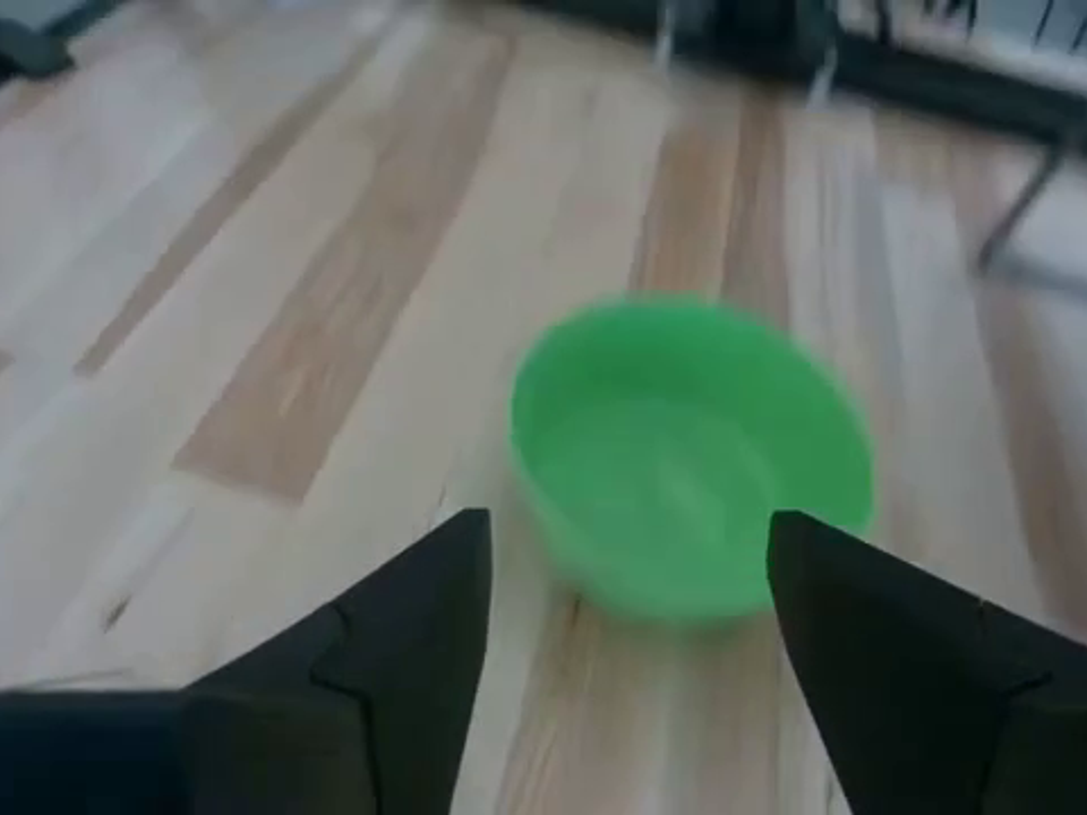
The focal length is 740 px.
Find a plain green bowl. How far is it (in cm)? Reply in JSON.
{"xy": [689, 431], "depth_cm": 28.6}
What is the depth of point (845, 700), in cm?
8.3
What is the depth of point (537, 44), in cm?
47.7
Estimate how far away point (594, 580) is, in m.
0.219
